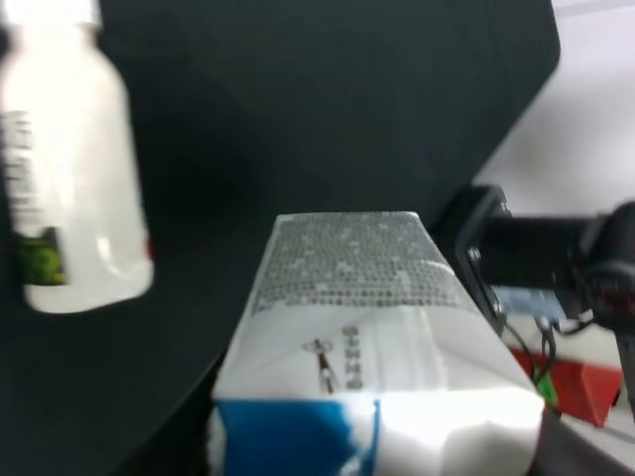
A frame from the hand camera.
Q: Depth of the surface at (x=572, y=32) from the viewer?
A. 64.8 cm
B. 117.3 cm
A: A.
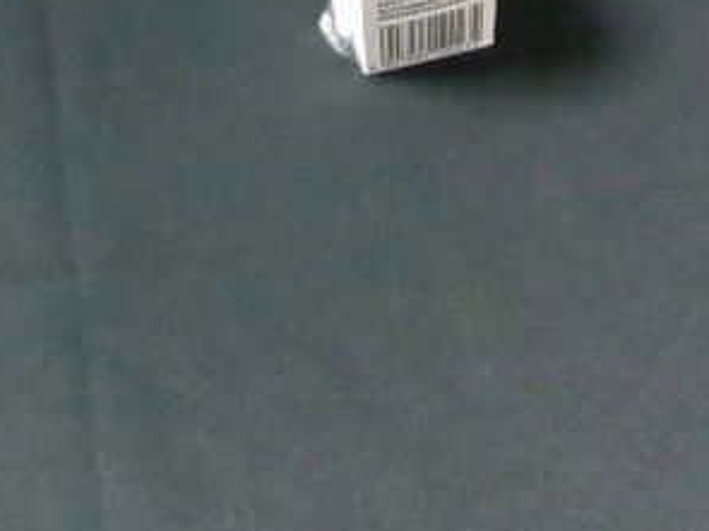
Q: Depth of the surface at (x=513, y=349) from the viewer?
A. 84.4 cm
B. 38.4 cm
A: B.
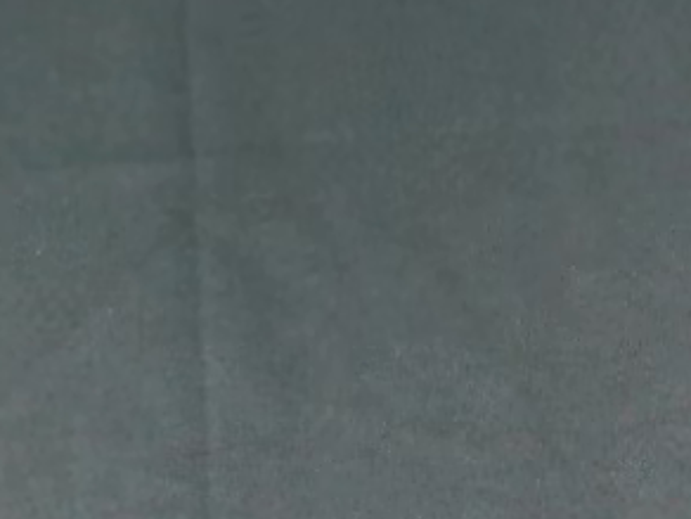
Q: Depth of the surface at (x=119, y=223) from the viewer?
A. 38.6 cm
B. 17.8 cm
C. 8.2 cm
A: A.
